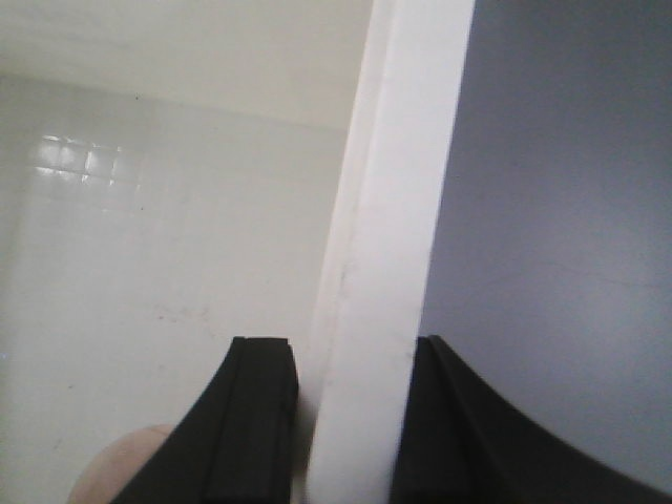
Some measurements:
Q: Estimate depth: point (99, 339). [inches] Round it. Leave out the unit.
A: 12
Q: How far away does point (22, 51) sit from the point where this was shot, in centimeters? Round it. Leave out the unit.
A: 30
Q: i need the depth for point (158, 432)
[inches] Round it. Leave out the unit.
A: 13
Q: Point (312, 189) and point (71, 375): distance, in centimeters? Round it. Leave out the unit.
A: 18
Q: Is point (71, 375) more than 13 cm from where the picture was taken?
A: Yes.
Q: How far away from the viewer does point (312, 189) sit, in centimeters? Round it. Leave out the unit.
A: 33
